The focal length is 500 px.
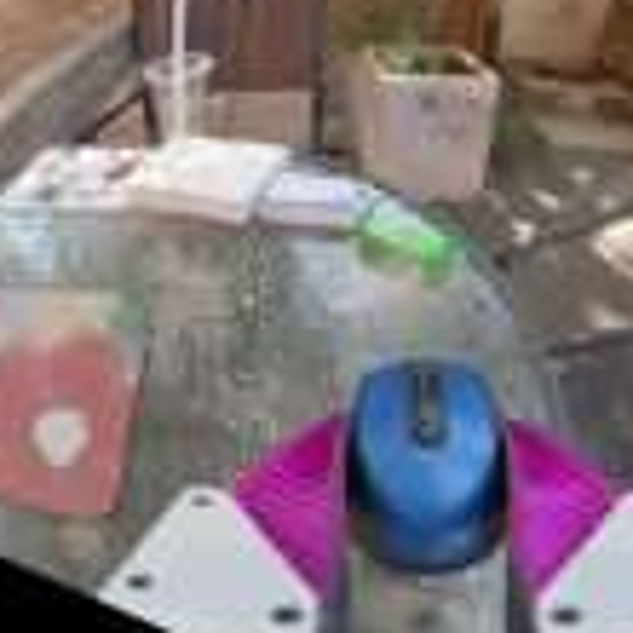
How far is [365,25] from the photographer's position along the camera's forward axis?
113.86 inches

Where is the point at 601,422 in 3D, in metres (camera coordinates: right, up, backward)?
(0.431, -0.183, -0.687)

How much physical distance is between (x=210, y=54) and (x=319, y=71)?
0.288 m

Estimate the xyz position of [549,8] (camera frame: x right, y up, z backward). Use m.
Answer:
(1.483, 2.025, -2.616)

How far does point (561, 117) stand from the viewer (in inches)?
100.46

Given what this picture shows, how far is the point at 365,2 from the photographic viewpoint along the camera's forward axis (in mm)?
2804

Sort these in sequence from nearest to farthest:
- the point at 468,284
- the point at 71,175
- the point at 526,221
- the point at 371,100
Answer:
1. the point at 468,284
2. the point at 71,175
3. the point at 371,100
4. the point at 526,221

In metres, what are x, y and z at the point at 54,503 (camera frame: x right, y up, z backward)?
(-0.175, -0.126, -0.274)

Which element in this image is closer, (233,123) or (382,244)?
(382,244)

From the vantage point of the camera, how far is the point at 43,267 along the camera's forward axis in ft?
1.455

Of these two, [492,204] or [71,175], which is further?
[492,204]

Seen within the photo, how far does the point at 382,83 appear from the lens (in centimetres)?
149.9

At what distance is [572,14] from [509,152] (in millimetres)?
1527

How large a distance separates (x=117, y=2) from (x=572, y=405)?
3238 millimetres

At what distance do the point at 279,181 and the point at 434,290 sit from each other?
0.209 meters

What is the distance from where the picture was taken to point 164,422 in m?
0.327

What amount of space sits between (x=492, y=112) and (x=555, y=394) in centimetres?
156.1

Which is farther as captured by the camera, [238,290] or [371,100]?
[371,100]

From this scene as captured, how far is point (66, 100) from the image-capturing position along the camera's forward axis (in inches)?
77.72

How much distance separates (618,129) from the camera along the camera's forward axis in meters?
2.470

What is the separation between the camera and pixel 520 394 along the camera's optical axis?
1.089 ft

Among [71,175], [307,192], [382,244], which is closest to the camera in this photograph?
[382,244]

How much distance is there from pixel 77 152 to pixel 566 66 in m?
3.425
